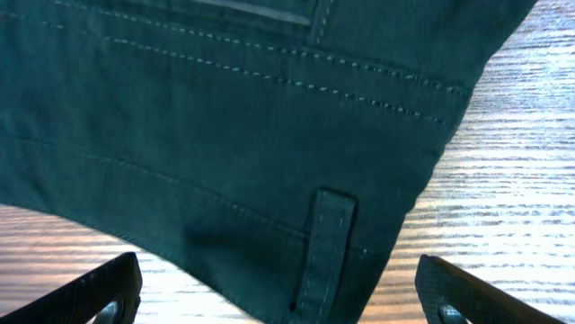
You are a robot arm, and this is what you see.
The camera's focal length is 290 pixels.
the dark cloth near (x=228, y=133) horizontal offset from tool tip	left: 2.0 cm
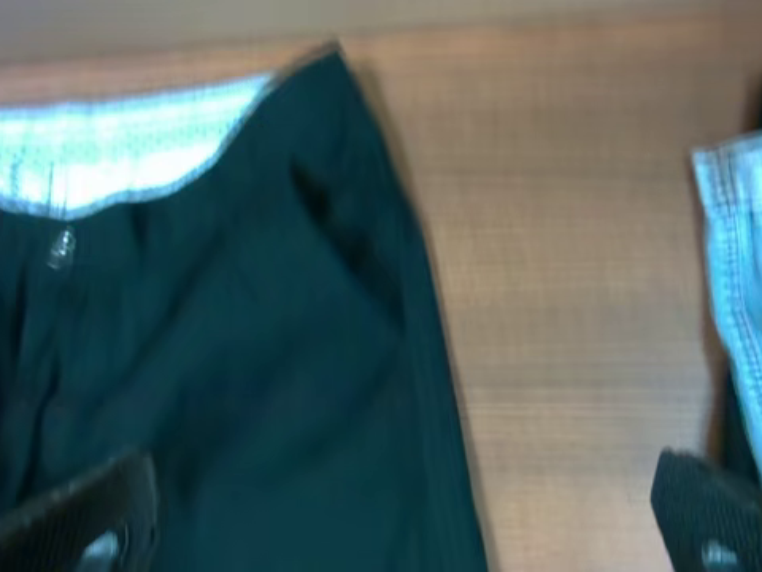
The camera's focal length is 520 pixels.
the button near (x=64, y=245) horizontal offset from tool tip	left: 22.8 cm
